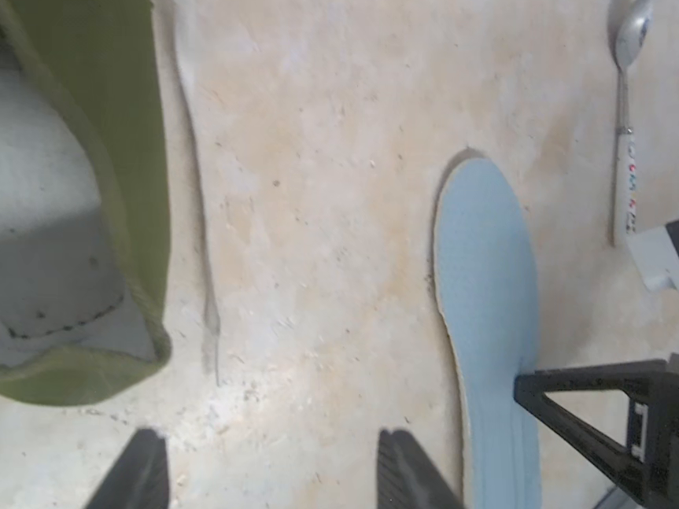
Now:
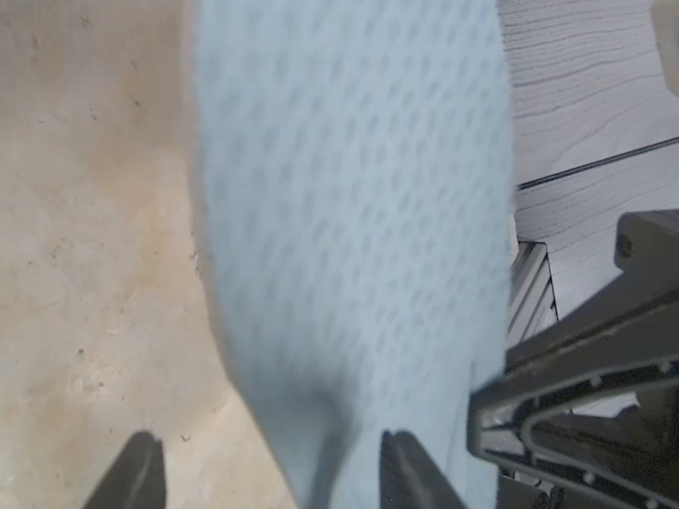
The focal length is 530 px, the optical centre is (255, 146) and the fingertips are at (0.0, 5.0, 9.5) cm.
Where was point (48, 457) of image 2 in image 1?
[322, 400]
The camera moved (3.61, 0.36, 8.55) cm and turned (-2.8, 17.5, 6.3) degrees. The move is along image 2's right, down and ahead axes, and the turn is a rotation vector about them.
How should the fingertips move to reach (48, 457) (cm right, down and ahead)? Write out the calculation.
In image 1: (322, 400)
Lens distortion: small
Corrected for the turn = (322, 400) rotated by (2.8, -17.5, -6.3) degrees = (185, 369)
Shift in x = 185 - 48 = 137 px
Pixels from centre = 185 - 255 = -70 px
Depth = (focal length * move right - pixels from centre * move ahead) / shift = (530 * 3.61 - (-70) * 8.55) / 137 = (1913.3 - (-598.5)) / 137 = 2511.8 / 137 = 18.3 cm
Right of the camera ≈ -7.2 cm
Down from the camera ≈ 10.0 cm
From the fingertips = (right, down, depth) - fingertips = (-7.2, 10.0, 18.3) - (0.0, 5.0, 9.5) = (-7.2, 5.0, 8.8) cm
Would closing now pinch that exact spot? no
